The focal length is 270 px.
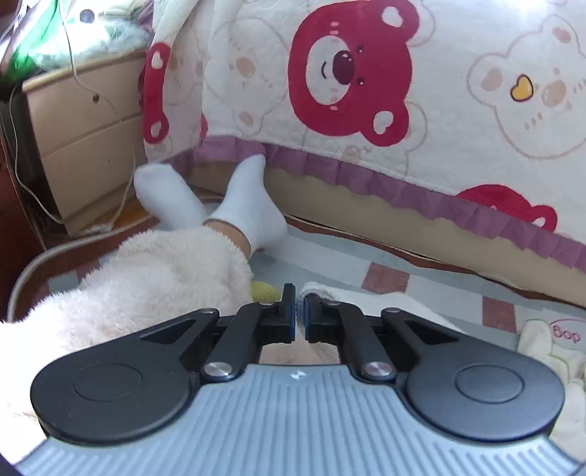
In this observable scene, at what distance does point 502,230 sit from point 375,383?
43.6 centimetres

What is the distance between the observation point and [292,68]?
41.4 centimetres

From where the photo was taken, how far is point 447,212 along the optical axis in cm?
39.3

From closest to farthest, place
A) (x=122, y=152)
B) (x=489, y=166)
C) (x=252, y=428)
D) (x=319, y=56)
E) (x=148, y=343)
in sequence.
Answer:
(x=252, y=428) → (x=148, y=343) → (x=489, y=166) → (x=319, y=56) → (x=122, y=152)

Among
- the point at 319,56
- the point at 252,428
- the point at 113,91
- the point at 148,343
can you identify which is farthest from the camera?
the point at 113,91

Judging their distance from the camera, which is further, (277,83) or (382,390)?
(277,83)

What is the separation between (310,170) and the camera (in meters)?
0.491

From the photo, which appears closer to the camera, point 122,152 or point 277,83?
point 277,83

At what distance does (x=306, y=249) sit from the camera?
44.9 centimetres

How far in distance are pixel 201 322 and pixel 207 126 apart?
0.499m

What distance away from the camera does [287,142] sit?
0.487 metres

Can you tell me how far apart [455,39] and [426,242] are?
13.40 inches

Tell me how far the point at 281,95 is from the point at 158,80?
316 millimetres

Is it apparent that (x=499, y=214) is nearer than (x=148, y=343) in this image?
No

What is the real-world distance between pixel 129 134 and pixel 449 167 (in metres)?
0.745

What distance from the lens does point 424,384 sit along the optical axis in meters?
0.051

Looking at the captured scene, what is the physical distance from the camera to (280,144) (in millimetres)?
496

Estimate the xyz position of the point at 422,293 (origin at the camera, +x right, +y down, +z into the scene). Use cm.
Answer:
(18.8, 10.3, 36.4)

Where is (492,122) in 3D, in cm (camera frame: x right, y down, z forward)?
(28.4, -14.8, 29.4)

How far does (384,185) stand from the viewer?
1.423 feet

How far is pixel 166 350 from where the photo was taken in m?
0.063

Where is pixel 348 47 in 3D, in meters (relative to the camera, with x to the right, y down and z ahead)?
(0.083, -0.279, 0.354)

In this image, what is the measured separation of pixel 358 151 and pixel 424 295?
254 mm
